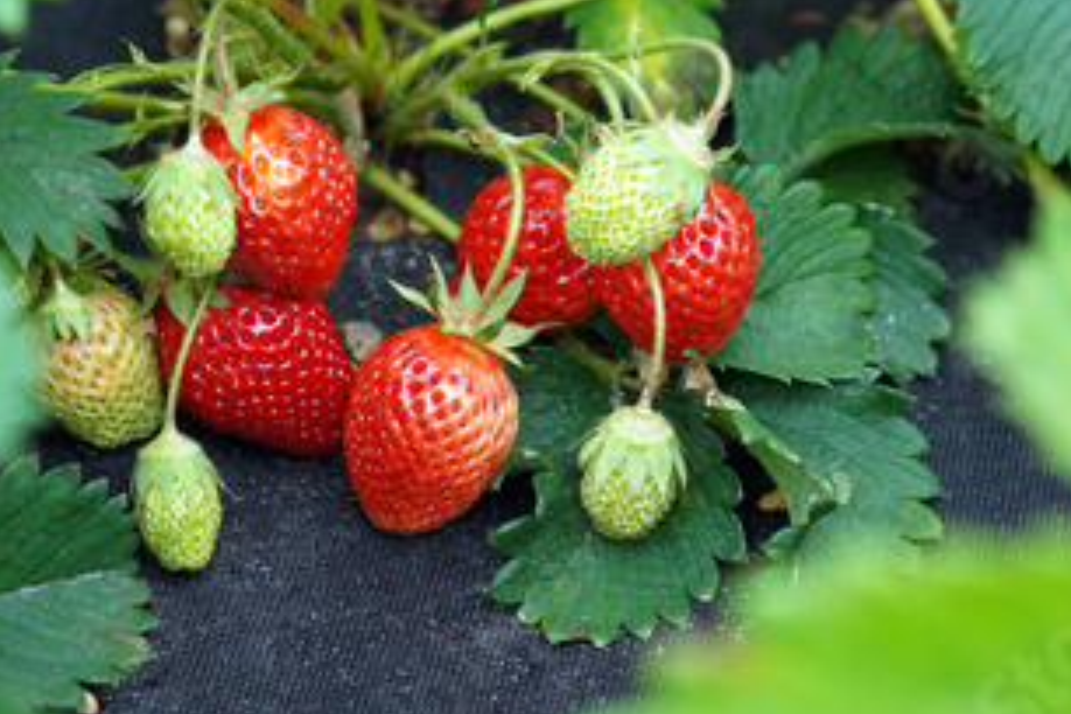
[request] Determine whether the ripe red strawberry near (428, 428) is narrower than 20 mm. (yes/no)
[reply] No.
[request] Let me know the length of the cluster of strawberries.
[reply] 134 mm.
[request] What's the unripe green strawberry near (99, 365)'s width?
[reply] 23 mm.
